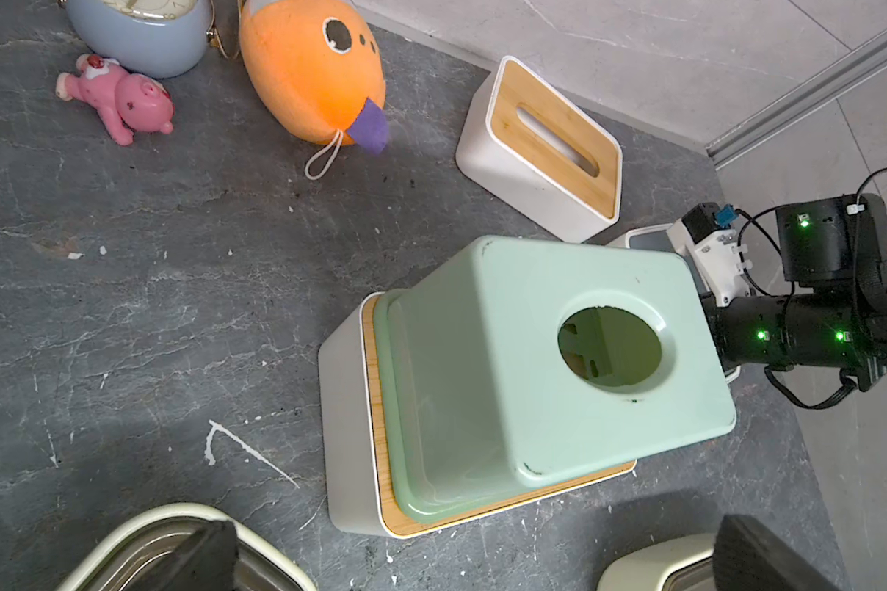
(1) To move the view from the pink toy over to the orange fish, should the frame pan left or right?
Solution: right
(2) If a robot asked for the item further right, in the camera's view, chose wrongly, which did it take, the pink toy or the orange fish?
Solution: the pink toy
